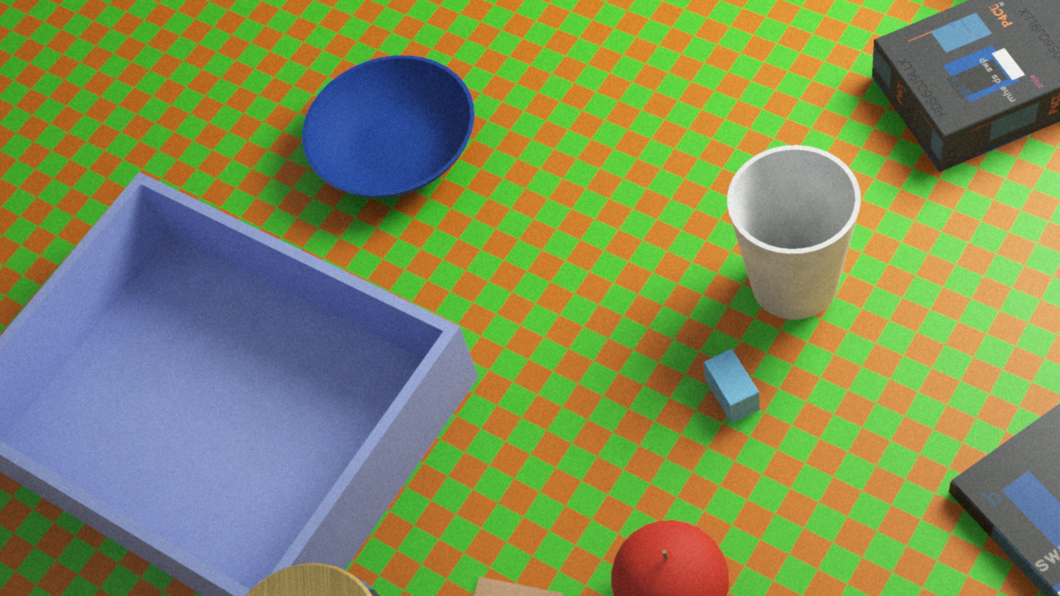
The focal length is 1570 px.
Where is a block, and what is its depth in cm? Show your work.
Position in the image: (731, 386)
Opposite edges: (714, 357), (749, 414)
Size in pixels = sqrt((749 - 714)^2 + (414 - 357)^2) = 67 px
Physical size: about 4.1 cm
Depth = focal length * physical size / size in pixels = 1570 * 4.1 / 67 = 96.1 cm
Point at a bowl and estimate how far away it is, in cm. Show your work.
Position in the image: (388, 126)
Opposite edges: (303, 126), (472, 126)
Size in pixels = 472 - 303 = 169 px
Physical size: about 12.0 cm
Depth = focal length * physical size / size in pixels = 1570 * 12.0 / 169 = 111.5 cm
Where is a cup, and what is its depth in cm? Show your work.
Position in the image: (794, 217)
Opposite edges: (763, 308), (808, 146)
Size in pixels = sqrt((808 - 763)^2 + (308 - 146)^2) = 168 px
Physical size: about 10.9 cm
Depth = focal length * physical size / size in pixels = 1570 * 10.9 / 168 = 101.9 cm
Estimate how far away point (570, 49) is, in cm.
114.2
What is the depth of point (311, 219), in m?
1.10
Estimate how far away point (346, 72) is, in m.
1.12
